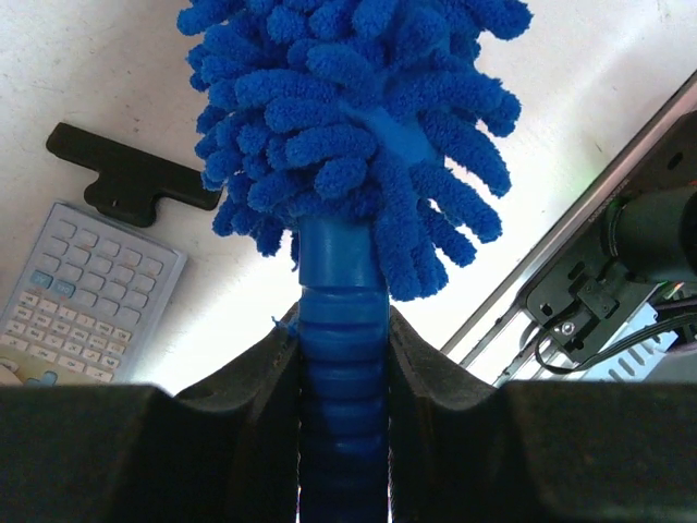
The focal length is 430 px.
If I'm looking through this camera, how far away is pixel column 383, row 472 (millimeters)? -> From the lens, pixel column 383, row 472 is about 114 mm away.
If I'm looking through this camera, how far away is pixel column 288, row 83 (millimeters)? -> From the lens, pixel column 288, row 83 is about 99 mm away.
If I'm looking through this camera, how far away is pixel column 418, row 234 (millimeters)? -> From the lens, pixel column 418, row 234 is about 110 mm away.
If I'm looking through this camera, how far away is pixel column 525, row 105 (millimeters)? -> From the lens, pixel column 525, row 105 is about 298 mm away.
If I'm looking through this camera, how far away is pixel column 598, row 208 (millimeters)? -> From the lens, pixel column 598, row 208 is about 305 mm away.
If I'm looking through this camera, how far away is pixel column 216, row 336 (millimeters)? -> From the lens, pixel column 216, row 336 is about 272 mm away.
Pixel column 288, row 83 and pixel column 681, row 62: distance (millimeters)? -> Taking depth into account, pixel column 288, row 83 and pixel column 681, row 62 are 356 mm apart.
